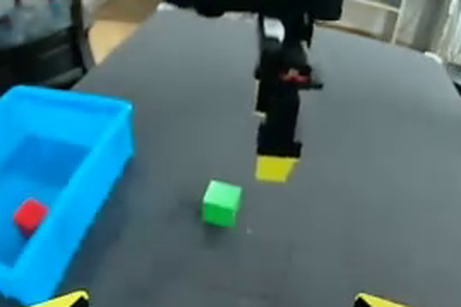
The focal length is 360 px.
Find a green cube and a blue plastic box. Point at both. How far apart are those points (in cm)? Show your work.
Green cube: at (223, 196), depth ≈ 34.4 cm
Blue plastic box: at (55, 148), depth ≈ 41.7 cm
Offset across the image ≈ 21.4 cm
Depth offset = 41.7 - 34.4 = 7.3 cm
Straight-line distance = √(offset across the image² + depth offset²) = √(21.4² + 7.3²) = 22.6 cm
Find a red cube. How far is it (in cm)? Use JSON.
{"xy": [28, 218], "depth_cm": 30.1}
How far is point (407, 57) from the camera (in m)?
0.752
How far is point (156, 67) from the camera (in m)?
0.592
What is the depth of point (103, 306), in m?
0.278
